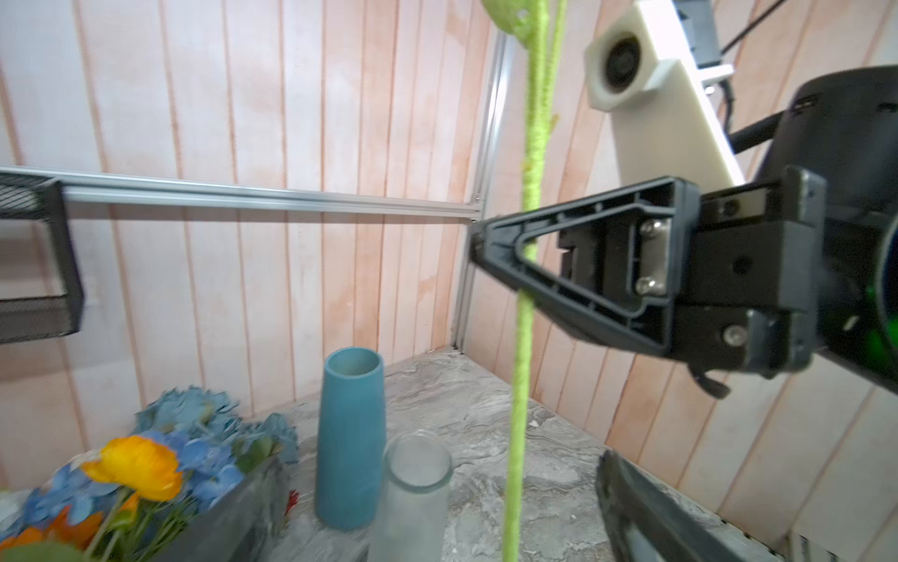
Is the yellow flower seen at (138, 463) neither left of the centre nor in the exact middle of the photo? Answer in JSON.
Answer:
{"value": "no"}
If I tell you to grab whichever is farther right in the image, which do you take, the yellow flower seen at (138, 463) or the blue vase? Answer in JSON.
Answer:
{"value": "the blue vase"}
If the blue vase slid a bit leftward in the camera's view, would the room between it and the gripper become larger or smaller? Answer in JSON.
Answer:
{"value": "larger"}
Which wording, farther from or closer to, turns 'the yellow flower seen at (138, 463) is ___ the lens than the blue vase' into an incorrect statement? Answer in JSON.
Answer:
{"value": "farther from"}
